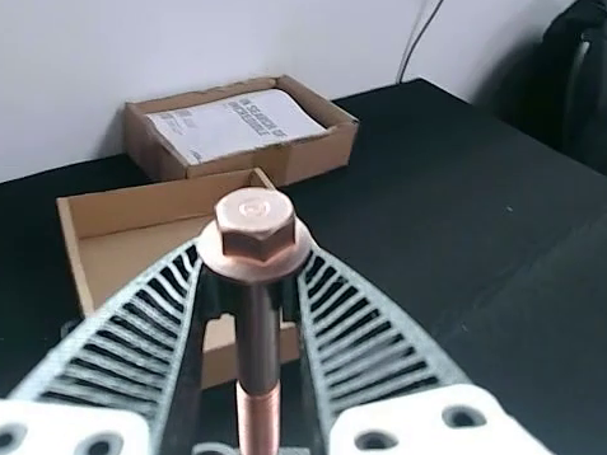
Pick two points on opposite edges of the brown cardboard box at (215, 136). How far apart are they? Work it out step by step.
True span ≈ 21.7 cm
Endpoints: (124, 146), (356, 122)
Apparent span = √((356 − 124)² + (146 − 122)²) = 233 px
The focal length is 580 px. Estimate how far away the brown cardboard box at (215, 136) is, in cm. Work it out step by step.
Distance = focal length × true span / apparent span = 580 × 21.7 / 233 = 54.0 cm
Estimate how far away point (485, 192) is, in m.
0.601
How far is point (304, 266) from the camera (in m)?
0.106
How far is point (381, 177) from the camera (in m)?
0.582
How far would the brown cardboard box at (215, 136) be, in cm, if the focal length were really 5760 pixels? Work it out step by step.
Distance = focal length × true span / apparent span = 5760 × 21.7 / 233 = 536.4 cm
